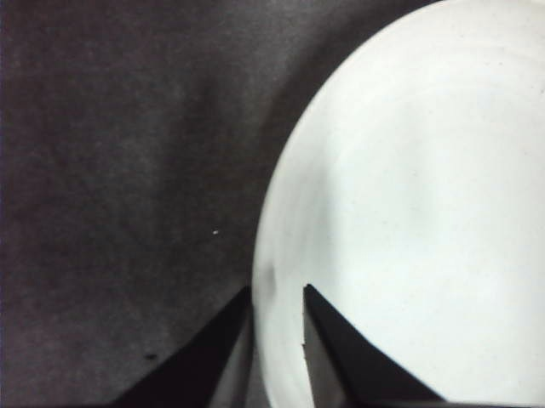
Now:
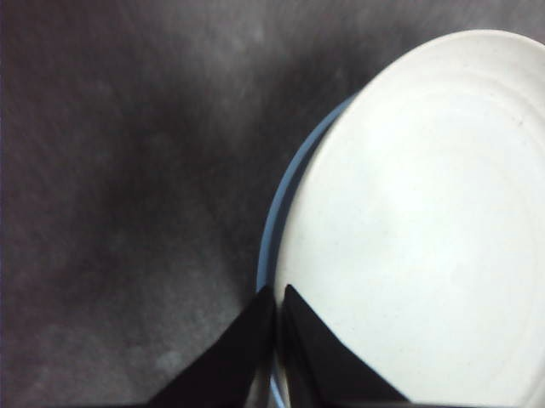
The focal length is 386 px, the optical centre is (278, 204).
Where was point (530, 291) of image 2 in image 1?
out of view
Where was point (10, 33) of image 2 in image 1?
out of view
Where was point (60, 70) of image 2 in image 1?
out of view
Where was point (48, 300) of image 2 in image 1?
out of view
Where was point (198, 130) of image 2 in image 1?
out of view
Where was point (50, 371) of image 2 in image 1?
out of view
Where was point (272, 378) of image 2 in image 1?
on the gripper
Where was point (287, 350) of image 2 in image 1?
on the gripper
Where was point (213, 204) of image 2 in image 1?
out of view
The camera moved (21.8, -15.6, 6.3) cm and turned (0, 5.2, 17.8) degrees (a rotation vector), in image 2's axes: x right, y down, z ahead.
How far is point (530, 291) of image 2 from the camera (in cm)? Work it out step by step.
Same point in image 1: out of view, so can't triangulate
Estimated depth ≈ 20.1 cm
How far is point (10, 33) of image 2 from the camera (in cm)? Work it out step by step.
Same point in image 1: out of view, so can't triangulate
Estimated depth ≈ 14.7 cm
